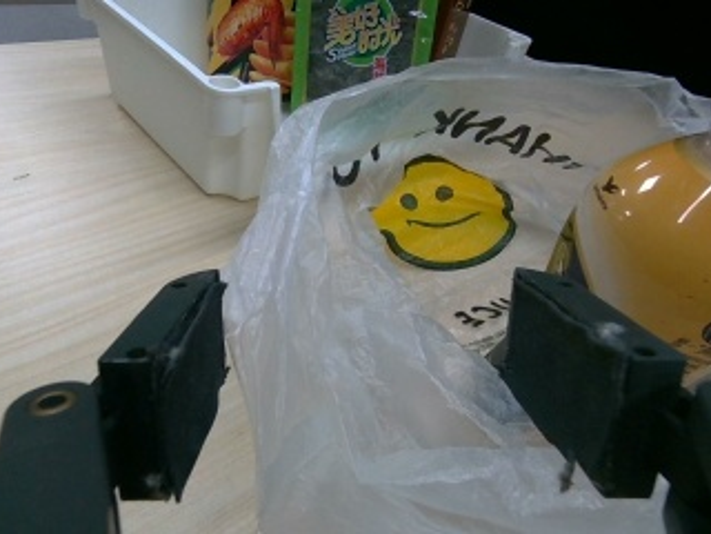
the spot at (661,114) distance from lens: 0.261 metres
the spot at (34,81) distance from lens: 0.355 metres
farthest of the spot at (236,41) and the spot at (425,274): the spot at (236,41)
